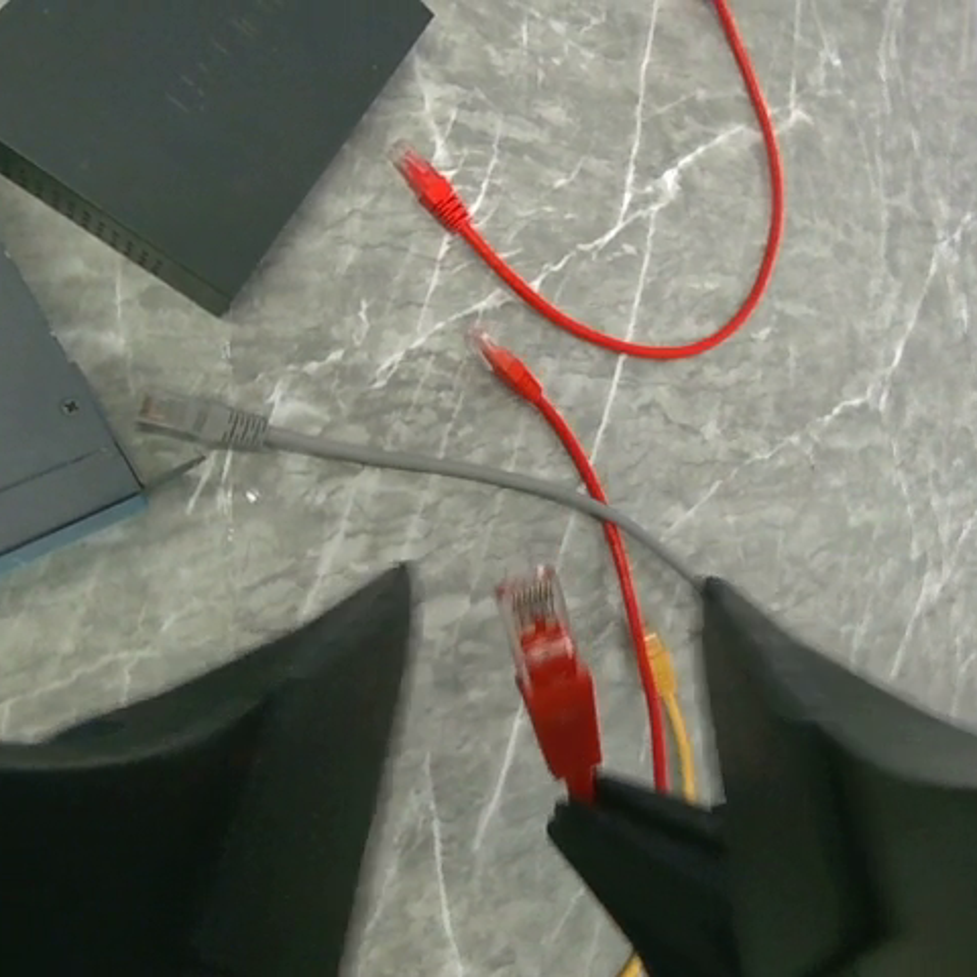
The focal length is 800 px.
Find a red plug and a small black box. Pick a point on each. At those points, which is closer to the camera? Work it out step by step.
Red plug: at (554, 682), depth ≈ 14.6 cm
Small black box: at (174, 123), depth ≈ 26.9 cm
Depths: 14.6 < 26.9
Closer to the camera: red plug
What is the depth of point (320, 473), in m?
0.31
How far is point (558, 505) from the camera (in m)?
0.38
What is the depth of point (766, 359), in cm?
47.5
